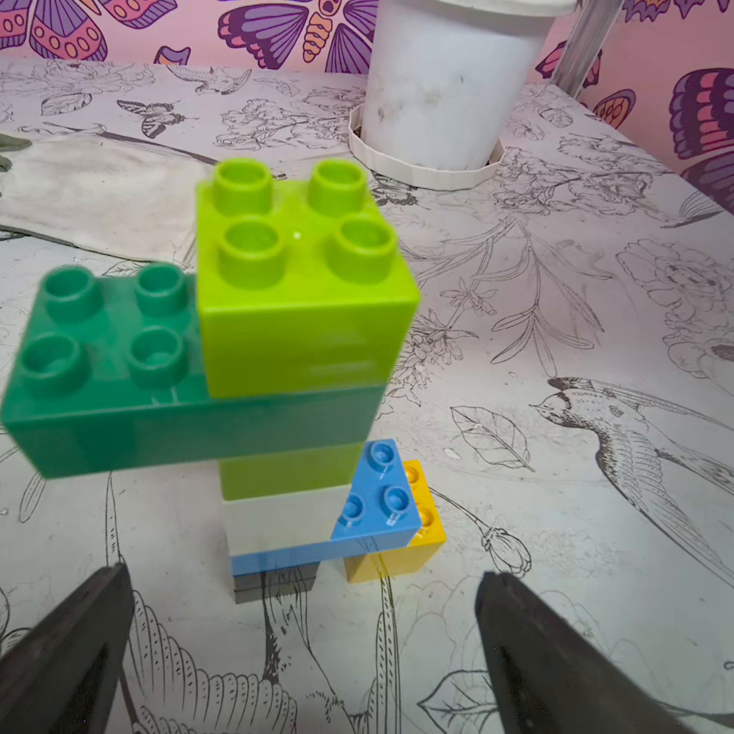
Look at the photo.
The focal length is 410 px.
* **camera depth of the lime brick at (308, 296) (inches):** 2
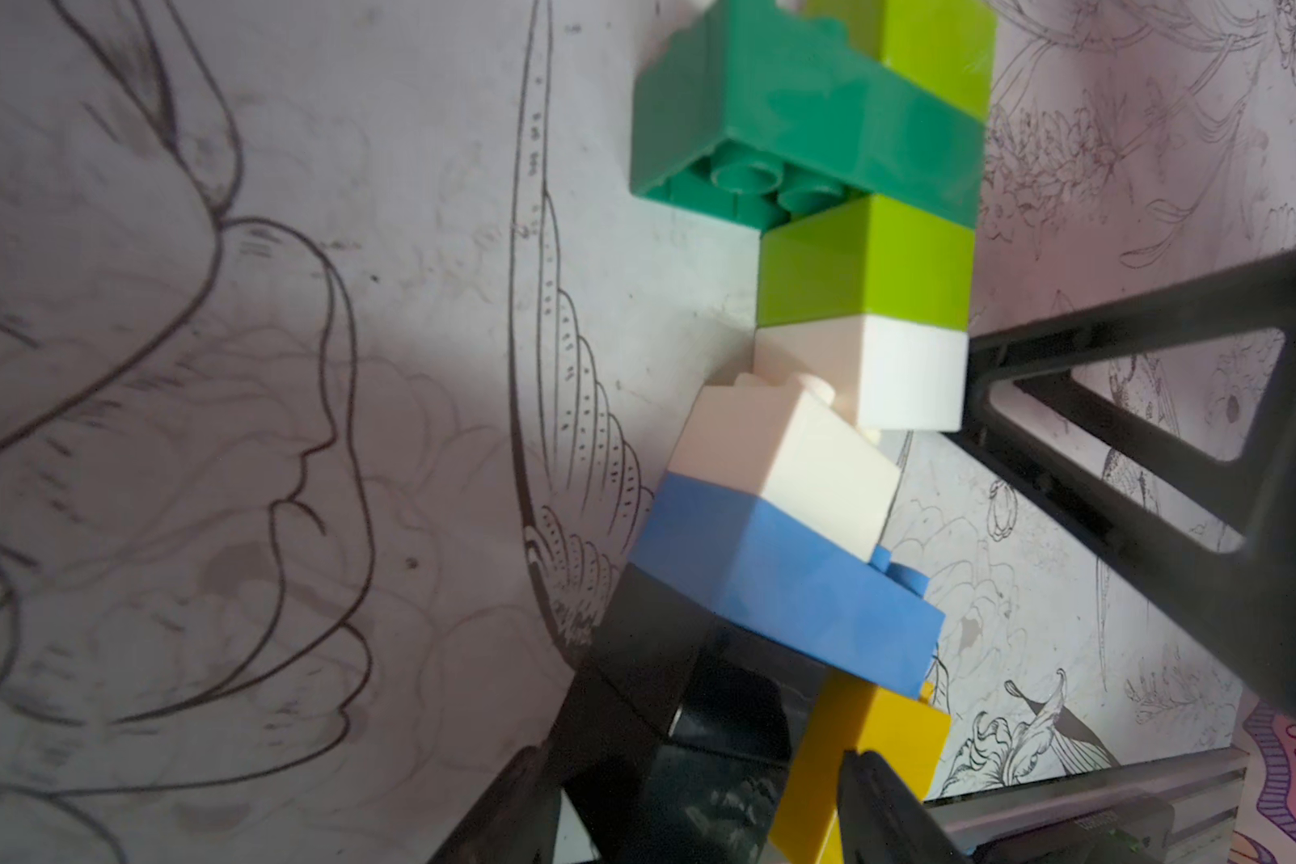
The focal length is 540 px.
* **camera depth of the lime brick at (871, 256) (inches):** 4
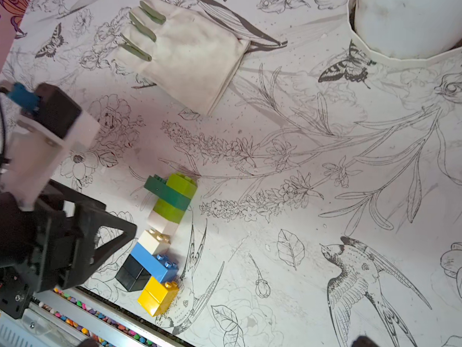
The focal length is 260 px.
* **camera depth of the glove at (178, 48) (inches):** 17
